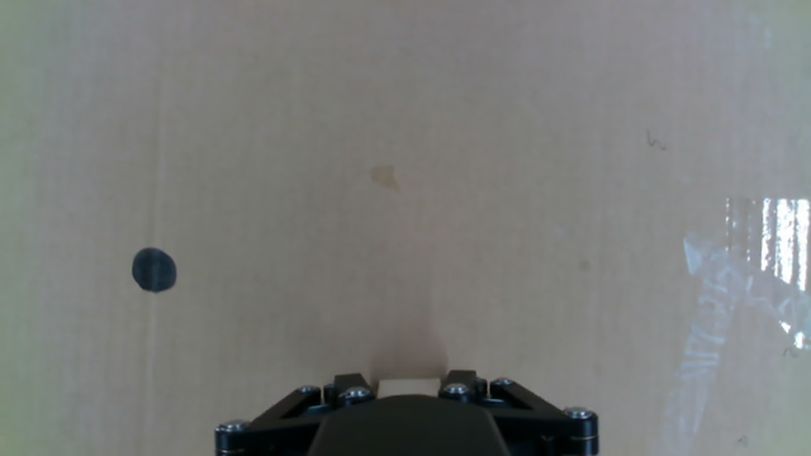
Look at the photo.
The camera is 29cm above the table.
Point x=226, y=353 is 0cm above the table.
